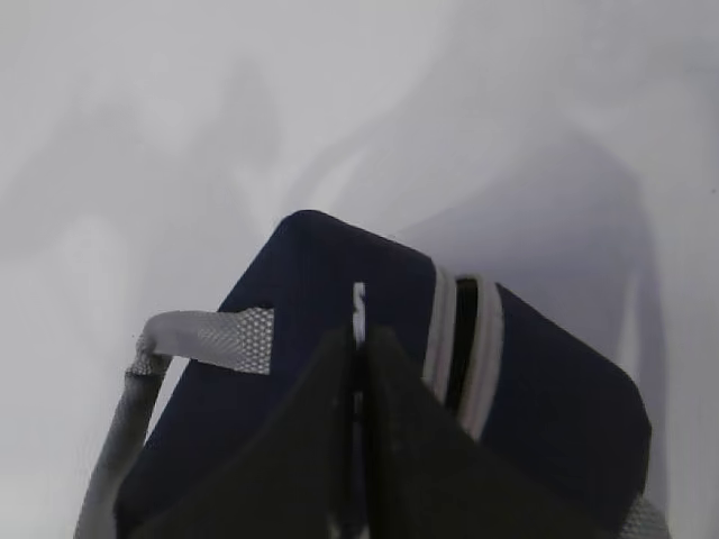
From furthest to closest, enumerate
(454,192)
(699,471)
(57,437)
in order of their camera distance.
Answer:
(57,437)
(454,192)
(699,471)

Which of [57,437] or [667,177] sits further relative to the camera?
[57,437]

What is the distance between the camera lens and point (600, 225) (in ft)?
0.995

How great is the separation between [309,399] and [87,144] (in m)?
0.502

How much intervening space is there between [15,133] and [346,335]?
0.587 m

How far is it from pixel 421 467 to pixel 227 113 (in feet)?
1.360

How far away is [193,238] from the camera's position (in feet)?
1.404

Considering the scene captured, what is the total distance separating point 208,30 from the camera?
18.72 inches

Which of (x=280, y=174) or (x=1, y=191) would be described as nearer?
(x=280, y=174)

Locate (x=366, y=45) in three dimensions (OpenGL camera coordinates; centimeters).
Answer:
(0.3, 14.6, -39.8)

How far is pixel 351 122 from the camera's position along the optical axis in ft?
1.281

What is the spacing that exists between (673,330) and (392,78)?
233 millimetres

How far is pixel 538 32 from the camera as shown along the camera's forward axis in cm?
34.1

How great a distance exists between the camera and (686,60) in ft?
0.986

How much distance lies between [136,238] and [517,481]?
1.442 feet

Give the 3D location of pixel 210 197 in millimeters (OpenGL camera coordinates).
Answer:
(-118, 41, -430)

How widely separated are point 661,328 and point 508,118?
0.147m

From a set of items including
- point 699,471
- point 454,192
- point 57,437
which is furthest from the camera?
point 57,437

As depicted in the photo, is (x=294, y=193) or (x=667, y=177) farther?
(x=294, y=193)

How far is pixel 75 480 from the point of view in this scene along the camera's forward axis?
423 mm

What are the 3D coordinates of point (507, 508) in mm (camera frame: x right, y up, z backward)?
(16, -28, -61)

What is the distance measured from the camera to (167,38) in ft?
1.628

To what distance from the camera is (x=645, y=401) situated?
10.84 inches
